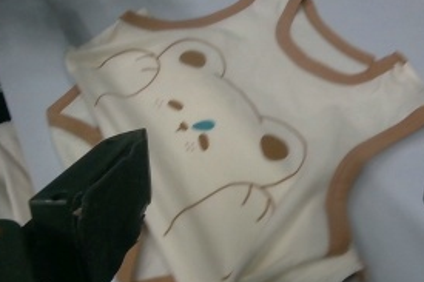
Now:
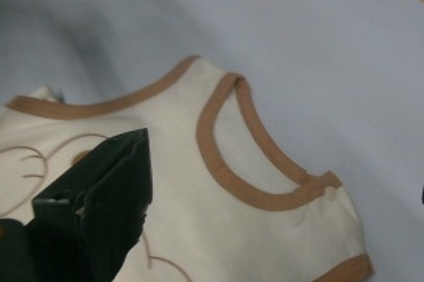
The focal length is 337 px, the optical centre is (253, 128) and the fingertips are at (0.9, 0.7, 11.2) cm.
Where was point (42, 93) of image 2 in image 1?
[144, 12]
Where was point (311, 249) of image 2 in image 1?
[389, 104]
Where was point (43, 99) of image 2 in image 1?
[146, 17]
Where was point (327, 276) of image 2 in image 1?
[407, 120]
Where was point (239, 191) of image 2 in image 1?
[321, 73]
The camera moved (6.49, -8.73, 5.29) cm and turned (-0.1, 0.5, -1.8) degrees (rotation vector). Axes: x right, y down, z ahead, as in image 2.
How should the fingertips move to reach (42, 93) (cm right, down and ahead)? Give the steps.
Same point in image 1: (144, 12)
Lens distortion: small
Without the rotation = (144, 12) rotated by (0.1, -0.5, 1.8) degrees = (144, 8)
Parallax in x = 144 - 42 = 102 px
Pixels from centre = 144 - 253 = -109 px
Depth = (focal length × move right - pixels from centre × move ahead) / parallax = (337 × 6.49 - (-109) × 5.29) / 102 = (2187.13 - (-576.61)) / 102 = 2763.74 / 102 = 27.1 cm
Right of the camera ≈ -17.2 cm
Down from the camera ≈ -2.9 cm
Offset = (right, down, depth) - fingertips = (-17.2, -2.9, 27.1) - (0.9, 0.7, 11.2) = (-18.1, -3.6, 15.9) cm
Between the fingers? no
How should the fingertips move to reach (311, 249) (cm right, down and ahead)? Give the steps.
Same point in image 1: (389, 104)
Lens distortion: small
Without the rotation = (389, 104) rotated by (0.1, -0.5, 1.8) degrees = (386, 108)
Parallax in y = 108 - 249 = -141 px
Pixels from centre = 108 - 128 = -20 px
Depth = (focal length × move down - pixels from centre × move ahead) / parallax = (337 × (-8.73) - (-20) × 5.29) / (-141) = (-2942.01 - (-105.8)) / (-141) = -2836.21 / (-141) = 20.1 cm
Right of the camera = (x - centre x) × depth / focal length = (311 - 253) × 20.1 / 337 = 3.5 cm
Down from the camera = (y - centre y) × depth / focal length = (249 - 128) × 20.1 / 337 = 7.2 cm
Offset = (right, down, depth) - fingertips = (3.5, 7.2, 20.1) - (0.9, 0.7, 11.2) = (2.6, 6.5, 8.9) cm
Between the fingers? no
